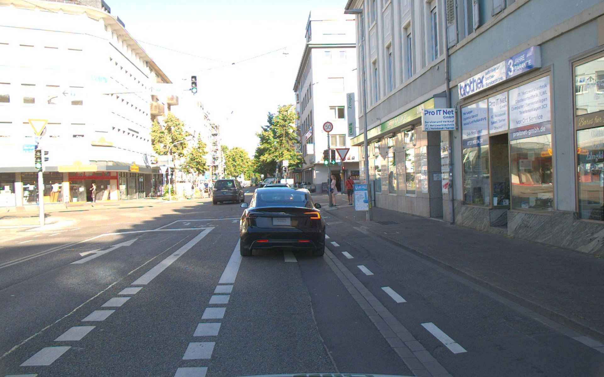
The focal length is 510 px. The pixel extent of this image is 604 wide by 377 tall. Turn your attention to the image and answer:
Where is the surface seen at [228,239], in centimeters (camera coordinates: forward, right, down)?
(1479, -228, 151)

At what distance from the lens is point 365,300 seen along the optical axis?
269 inches

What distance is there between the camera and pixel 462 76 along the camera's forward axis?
565 inches

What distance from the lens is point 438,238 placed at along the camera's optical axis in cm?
1213

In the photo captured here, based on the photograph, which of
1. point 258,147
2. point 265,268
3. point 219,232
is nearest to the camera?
point 265,268

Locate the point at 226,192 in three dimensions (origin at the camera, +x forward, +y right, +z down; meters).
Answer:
(34.37, -5.45, 0.45)

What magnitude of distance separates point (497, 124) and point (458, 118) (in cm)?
252

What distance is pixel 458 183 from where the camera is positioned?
15.0 metres

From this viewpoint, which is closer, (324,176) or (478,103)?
(478,103)

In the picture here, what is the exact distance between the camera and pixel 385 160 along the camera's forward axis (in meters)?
28.7

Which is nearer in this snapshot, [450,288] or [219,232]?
[450,288]

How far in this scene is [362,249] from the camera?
11659 millimetres

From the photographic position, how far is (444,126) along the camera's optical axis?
48.2ft

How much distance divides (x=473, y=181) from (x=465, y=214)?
1.04m

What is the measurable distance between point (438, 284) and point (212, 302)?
129 inches

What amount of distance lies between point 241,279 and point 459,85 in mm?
9012

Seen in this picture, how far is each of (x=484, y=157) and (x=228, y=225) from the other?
32.4 feet

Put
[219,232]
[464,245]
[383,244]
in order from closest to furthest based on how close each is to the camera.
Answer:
[464,245] → [383,244] → [219,232]

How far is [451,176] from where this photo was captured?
15.2 meters

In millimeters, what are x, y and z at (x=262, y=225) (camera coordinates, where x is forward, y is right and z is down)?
(10001, -876, 753)

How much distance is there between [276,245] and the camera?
32.7 feet

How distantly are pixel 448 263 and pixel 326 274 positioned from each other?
2119 mm

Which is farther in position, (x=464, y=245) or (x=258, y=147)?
(x=258, y=147)
